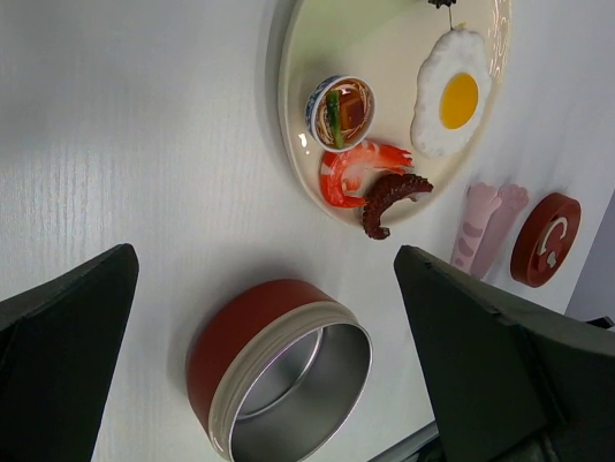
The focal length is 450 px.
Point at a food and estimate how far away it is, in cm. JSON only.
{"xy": [455, 83], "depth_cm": 31.1}
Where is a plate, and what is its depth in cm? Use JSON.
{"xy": [361, 23], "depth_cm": 25.4}
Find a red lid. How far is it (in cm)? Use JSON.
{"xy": [547, 234], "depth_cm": 50.8}
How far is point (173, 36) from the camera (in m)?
0.201
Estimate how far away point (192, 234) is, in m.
0.245
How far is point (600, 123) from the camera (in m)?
0.525
